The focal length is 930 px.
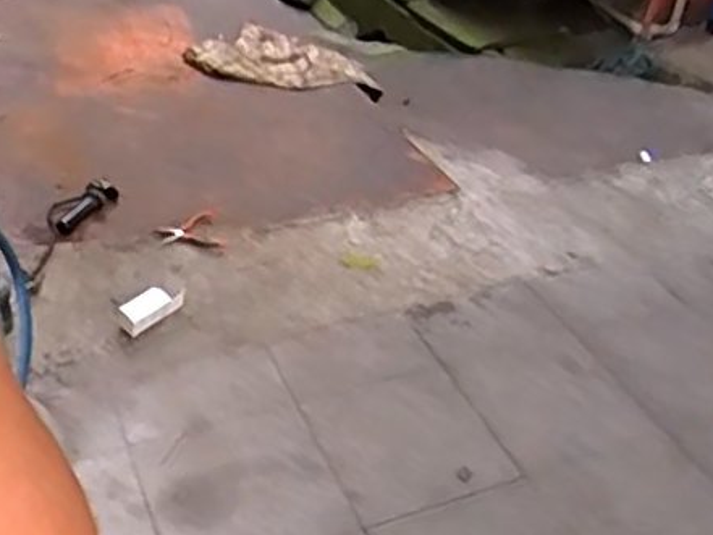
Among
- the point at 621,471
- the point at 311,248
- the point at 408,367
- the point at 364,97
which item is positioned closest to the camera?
the point at 621,471

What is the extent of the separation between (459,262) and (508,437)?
464mm

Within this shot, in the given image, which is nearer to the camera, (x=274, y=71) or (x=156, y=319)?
(x=156, y=319)

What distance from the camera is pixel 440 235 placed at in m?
2.013

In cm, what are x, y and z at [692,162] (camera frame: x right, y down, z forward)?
(86.6, -27.1, 237.5)

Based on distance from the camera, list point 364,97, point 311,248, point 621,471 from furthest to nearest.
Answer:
point 364,97 > point 311,248 > point 621,471

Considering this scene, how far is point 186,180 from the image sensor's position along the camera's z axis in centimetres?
200.9

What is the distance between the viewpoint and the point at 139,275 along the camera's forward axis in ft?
5.856

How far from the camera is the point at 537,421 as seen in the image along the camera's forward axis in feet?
5.309

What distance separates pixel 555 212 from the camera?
2103 millimetres

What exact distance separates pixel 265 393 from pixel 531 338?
53.1cm

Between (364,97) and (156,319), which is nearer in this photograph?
(156,319)

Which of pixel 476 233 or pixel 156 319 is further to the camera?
pixel 476 233

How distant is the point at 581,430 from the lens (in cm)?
161.8

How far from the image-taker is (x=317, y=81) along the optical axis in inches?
97.46

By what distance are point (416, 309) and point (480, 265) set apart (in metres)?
0.207

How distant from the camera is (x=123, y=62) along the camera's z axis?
98.72 inches

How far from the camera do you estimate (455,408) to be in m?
1.645

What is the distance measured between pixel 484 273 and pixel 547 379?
0.964ft

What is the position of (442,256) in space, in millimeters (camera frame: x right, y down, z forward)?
(180, -24, 1953)

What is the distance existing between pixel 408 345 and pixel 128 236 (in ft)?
1.984

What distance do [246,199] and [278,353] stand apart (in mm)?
426

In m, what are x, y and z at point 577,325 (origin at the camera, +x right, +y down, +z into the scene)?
(0.453, 0.119, 1.891)
